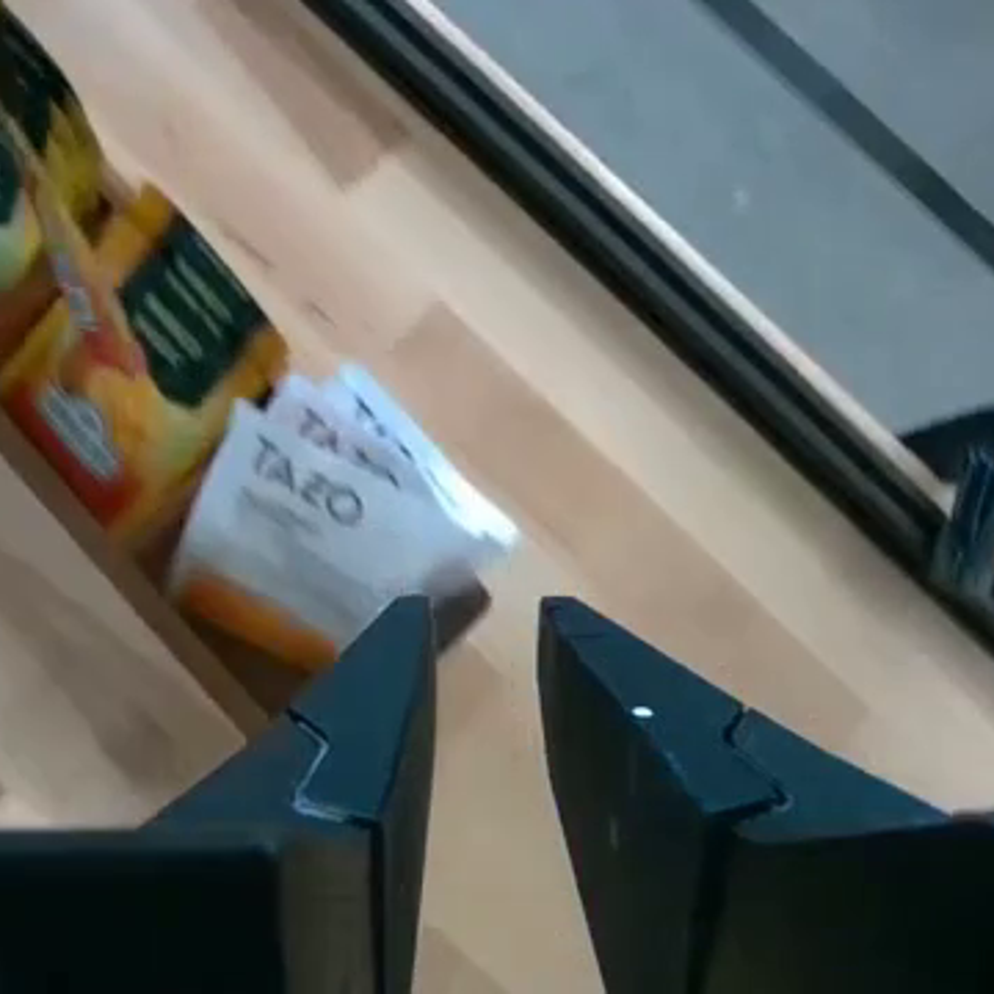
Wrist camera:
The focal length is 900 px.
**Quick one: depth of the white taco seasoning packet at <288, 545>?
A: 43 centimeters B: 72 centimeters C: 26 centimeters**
C

